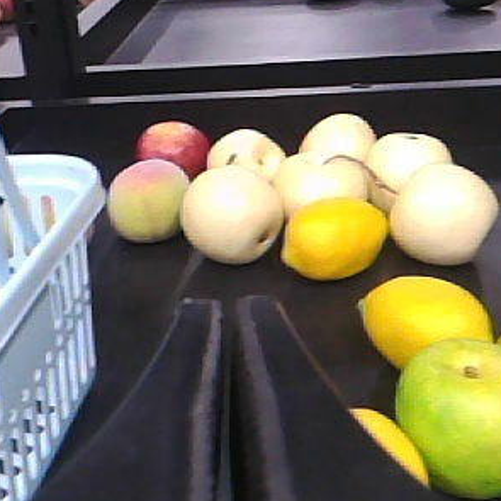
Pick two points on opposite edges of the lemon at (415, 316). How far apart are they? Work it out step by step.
Physical span ~ 7.5 cm
Edge pixels: (365, 332), (476, 299)
Span in the image = sqrt((476 - 365)**2 + (332 - 299)**2) = 116 px
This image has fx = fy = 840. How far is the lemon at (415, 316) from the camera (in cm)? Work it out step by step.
Depth = focal length * physical span / span in the image = 840 * 7.5 / 116 = 54.3 cm
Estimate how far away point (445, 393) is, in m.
0.44
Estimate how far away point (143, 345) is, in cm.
62.0
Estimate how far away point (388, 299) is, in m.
0.55
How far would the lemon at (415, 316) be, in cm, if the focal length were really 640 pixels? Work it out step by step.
Depth = focal length * physical span / span in the image = 640 * 7.5 / 116 = 41.4 cm
